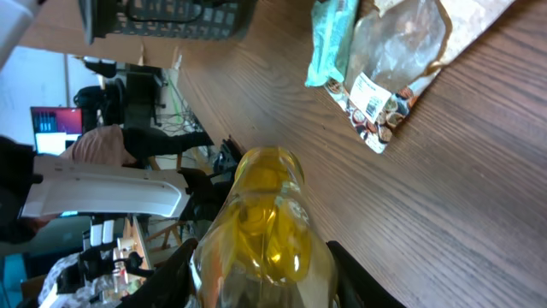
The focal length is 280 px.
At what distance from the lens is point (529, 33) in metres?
0.230

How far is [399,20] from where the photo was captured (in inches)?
10.92

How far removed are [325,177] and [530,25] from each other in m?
0.274

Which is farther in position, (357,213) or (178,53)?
(178,53)

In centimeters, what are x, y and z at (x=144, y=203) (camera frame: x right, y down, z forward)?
(-18.9, 7.6, 41.5)

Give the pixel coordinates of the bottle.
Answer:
[265,227]

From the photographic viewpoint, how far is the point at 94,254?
108.8 centimetres

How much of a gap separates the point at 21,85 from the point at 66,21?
3.501 m

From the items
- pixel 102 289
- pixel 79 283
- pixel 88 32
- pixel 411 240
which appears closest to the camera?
pixel 411 240

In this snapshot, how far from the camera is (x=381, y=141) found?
12.13 inches

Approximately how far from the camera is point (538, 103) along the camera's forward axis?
227 millimetres

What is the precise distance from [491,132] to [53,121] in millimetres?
3821

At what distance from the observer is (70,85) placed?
11.597 feet

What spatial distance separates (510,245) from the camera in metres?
0.245

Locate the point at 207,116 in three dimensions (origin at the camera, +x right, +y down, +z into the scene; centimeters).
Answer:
(-17.5, -9.8, 76.1)

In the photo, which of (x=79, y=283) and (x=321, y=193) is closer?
(x=321, y=193)

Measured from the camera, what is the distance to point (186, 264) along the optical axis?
0.249 ft

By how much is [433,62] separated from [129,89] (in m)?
4.003
